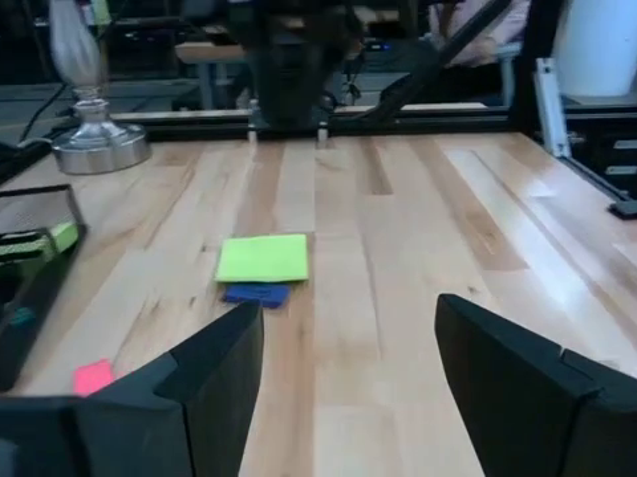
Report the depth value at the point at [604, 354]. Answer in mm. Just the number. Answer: 272
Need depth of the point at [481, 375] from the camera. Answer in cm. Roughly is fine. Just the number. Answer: 8
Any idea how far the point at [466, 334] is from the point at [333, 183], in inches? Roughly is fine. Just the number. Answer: 17
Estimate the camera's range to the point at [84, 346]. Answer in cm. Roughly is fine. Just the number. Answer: 29
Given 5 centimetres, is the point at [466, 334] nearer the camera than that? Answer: No
